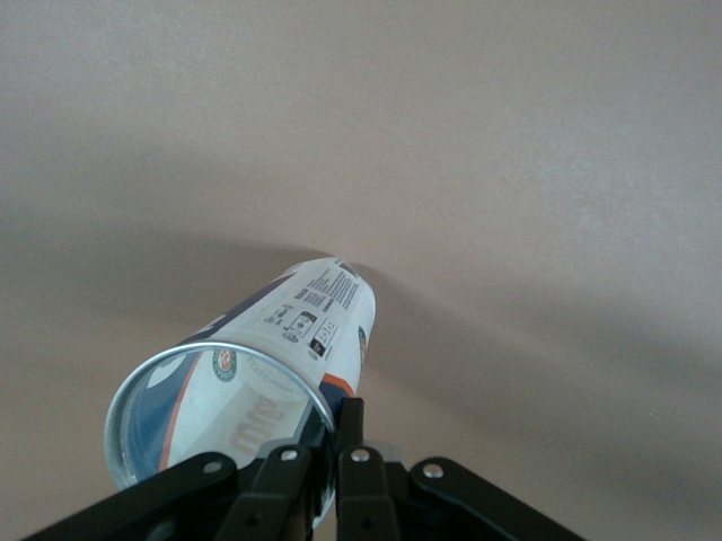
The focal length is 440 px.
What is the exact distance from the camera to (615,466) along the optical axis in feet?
1.246

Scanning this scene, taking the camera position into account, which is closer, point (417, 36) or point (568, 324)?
point (417, 36)

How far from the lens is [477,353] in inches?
14.18

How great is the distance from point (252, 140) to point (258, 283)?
0.111 metres

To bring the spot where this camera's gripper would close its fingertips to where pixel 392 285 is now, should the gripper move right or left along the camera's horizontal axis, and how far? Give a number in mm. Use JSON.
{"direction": "right", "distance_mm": 32}

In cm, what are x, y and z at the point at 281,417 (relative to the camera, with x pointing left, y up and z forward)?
(4.0, -6.8, 20.9)

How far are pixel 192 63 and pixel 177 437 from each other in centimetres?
26.6

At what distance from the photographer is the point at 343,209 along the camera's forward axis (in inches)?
13.25

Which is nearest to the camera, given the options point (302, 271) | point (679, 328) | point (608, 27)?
point (302, 271)

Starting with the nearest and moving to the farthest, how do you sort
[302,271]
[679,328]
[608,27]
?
[302,271] < [608,27] < [679,328]

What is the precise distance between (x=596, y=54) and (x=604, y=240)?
135mm

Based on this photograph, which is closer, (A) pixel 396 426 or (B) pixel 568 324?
(B) pixel 568 324

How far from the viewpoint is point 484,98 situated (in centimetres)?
31.7

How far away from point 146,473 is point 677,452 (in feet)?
1.381

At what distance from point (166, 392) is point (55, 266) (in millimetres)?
252

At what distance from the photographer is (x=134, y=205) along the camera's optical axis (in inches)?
13.37

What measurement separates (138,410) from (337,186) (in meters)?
0.219

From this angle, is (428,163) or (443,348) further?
(443,348)

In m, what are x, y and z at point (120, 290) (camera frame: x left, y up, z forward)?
(0.200, -0.012, 0.355)

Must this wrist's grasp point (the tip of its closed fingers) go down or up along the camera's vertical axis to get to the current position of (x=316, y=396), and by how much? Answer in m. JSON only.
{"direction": "up", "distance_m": 0.023}

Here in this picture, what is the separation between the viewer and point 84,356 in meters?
0.369

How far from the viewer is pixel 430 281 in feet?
1.140

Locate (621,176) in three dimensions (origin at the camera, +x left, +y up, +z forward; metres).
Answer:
(-0.193, 0.074, 0.326)

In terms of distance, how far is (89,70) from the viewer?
1.045 ft

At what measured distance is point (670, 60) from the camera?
12.10 inches

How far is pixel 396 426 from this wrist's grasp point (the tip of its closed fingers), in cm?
22.7

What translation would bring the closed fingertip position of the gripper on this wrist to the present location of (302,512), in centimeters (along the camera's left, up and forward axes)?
(0.5, 0.5, -5.9)
